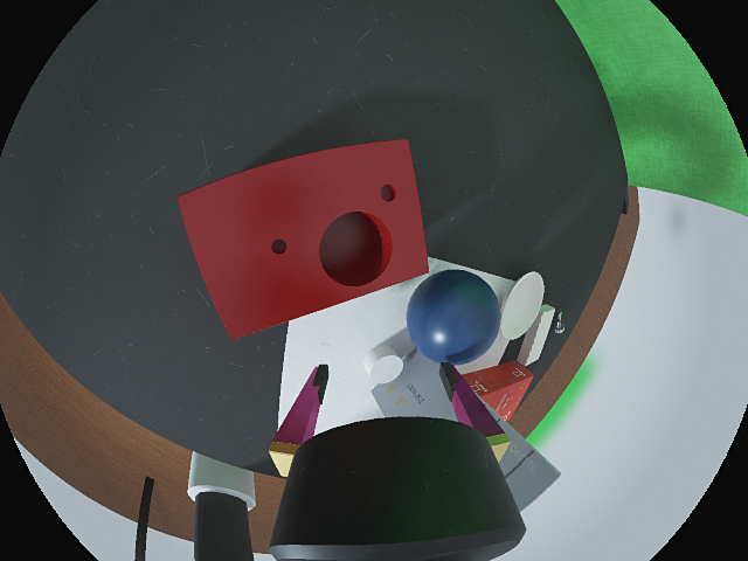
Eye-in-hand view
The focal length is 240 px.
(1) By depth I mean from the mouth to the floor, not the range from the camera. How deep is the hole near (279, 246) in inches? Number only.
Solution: 0.2
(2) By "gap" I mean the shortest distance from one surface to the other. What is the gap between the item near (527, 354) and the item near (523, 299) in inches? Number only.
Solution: 0.5
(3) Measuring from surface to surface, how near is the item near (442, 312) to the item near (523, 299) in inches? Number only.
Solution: 2.0
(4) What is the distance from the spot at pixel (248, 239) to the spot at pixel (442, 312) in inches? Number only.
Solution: 4.3
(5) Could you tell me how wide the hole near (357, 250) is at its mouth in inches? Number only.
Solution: 1.4
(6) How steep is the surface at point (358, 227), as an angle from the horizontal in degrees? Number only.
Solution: 0
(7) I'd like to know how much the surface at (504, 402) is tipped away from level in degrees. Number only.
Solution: 0
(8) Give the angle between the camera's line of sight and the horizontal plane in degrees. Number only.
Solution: 62
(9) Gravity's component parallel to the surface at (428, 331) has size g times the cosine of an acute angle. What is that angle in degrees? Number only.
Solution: 23
